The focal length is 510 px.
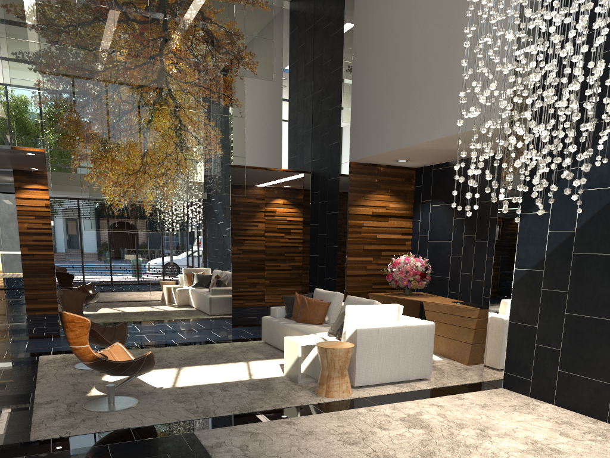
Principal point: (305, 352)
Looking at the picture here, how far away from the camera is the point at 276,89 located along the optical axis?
28.8 feet

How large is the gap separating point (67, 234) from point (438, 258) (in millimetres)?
5827

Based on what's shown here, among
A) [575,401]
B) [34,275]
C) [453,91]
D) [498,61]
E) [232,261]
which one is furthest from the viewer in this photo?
[232,261]

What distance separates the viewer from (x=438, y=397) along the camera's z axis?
5254 millimetres

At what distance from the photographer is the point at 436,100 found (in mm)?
6256

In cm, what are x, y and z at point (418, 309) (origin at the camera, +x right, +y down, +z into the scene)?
(194, -73, 878)

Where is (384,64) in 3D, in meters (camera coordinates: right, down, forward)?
(1.10, -3.99, 7.13)

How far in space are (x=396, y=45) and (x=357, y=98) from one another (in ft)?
3.46

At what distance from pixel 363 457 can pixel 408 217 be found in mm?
6108

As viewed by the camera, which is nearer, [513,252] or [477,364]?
[513,252]

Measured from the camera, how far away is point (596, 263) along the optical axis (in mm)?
4567

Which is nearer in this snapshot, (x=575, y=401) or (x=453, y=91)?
(x=575, y=401)

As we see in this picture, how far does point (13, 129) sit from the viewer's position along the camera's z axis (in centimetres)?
653

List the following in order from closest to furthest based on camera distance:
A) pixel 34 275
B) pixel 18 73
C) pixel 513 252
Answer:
pixel 513 252 → pixel 18 73 → pixel 34 275

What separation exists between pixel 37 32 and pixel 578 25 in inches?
248

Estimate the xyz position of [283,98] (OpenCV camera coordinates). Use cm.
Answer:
(-38, -439, 887)

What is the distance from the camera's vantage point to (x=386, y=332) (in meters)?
5.50

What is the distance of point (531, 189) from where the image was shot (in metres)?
5.12

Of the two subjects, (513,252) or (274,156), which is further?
(274,156)

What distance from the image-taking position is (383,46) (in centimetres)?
712

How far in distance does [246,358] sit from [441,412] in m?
2.97

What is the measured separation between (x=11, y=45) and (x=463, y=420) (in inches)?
273

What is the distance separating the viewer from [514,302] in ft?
17.7
